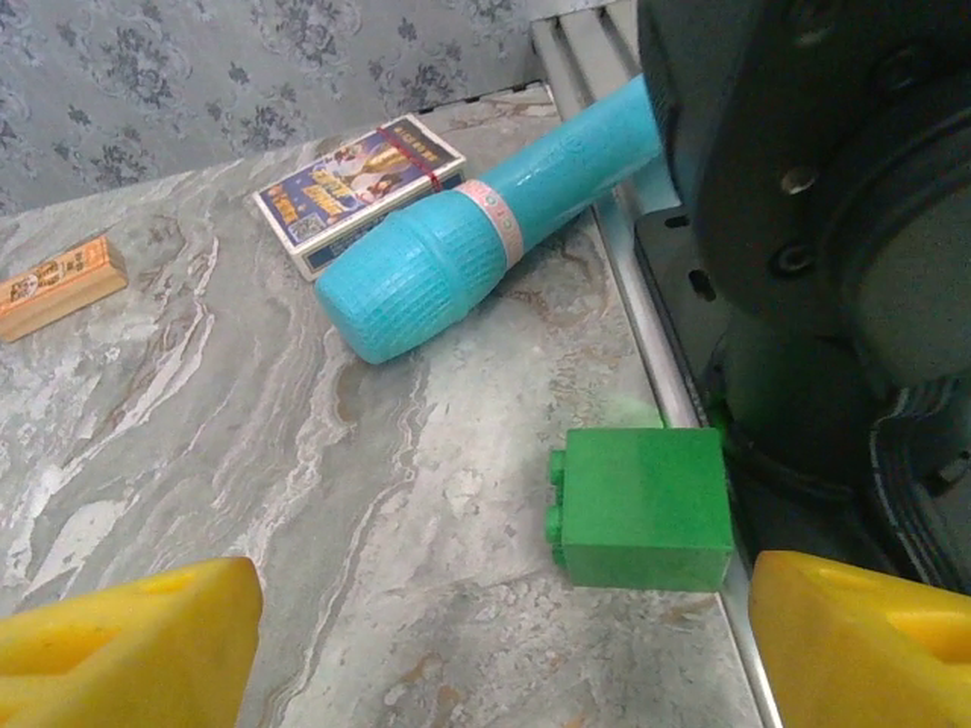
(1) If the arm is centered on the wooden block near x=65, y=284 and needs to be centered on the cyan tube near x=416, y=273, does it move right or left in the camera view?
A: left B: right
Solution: B
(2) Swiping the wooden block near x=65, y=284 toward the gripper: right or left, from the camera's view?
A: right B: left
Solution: A
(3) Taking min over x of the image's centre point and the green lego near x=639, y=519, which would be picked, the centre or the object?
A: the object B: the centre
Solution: B
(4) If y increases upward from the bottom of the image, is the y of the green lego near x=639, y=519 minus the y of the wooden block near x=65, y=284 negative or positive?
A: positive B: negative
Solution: B
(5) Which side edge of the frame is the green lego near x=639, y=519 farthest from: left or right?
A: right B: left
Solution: B
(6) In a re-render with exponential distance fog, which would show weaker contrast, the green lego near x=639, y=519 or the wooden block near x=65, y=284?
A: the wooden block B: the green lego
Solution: A
